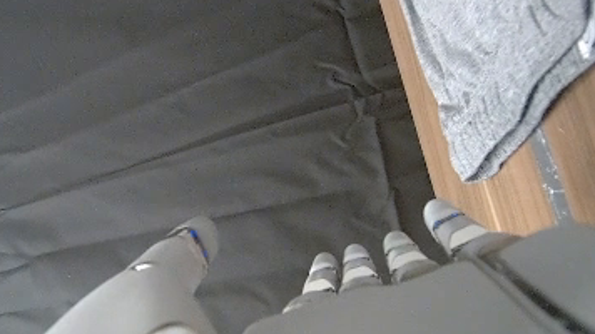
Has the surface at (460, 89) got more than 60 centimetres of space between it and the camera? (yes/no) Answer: No.
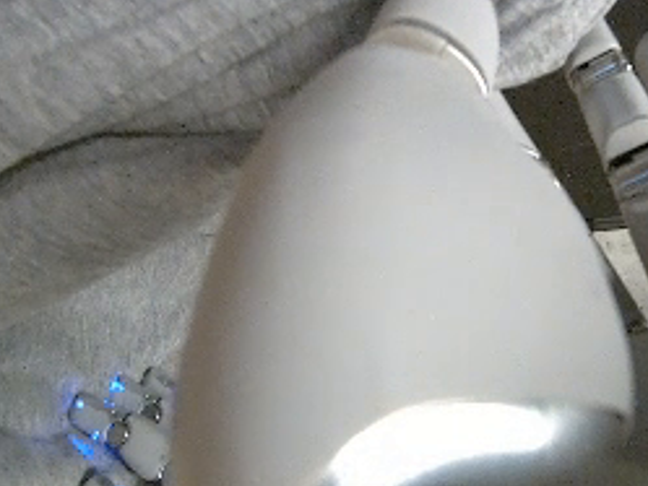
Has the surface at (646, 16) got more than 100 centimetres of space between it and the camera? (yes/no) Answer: No.
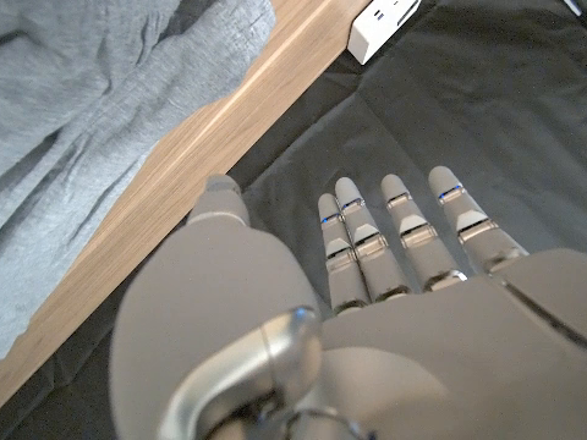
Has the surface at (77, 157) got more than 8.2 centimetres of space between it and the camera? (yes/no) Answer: Yes.
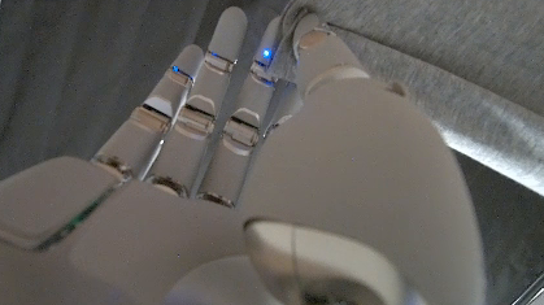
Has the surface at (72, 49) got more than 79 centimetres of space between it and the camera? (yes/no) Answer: No.
